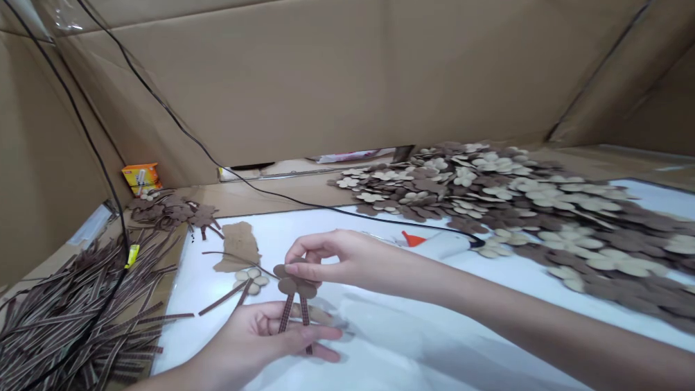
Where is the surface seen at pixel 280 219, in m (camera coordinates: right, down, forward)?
(-0.117, 0.062, 0.409)

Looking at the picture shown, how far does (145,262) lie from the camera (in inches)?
9.84

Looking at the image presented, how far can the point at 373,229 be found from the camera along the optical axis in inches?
16.88

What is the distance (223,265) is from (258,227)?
4.32 inches

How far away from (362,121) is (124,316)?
625mm

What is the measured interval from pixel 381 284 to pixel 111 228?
48.3 cm

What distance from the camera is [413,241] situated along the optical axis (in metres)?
0.392

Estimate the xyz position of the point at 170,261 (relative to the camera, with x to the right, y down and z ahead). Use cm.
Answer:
(-25.4, 14.1, 26.9)

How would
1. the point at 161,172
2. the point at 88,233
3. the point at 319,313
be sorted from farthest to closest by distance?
the point at 161,172, the point at 88,233, the point at 319,313

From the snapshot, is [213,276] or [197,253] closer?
[213,276]

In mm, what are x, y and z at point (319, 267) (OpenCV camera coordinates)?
(-24, 84, 207)

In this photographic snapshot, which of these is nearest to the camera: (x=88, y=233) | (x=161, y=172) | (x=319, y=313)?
(x=319, y=313)

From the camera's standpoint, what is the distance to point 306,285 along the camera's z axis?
0.219 metres

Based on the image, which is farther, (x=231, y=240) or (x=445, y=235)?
(x=445, y=235)

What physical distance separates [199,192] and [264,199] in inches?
6.95

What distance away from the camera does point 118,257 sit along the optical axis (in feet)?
0.790

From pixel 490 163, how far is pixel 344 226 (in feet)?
1.056

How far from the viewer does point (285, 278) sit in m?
0.219

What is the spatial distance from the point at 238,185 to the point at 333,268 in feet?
1.305

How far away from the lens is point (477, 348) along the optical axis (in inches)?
11.38

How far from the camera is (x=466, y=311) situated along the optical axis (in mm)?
199

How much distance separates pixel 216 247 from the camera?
32.0 cm

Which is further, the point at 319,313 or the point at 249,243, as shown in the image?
the point at 249,243
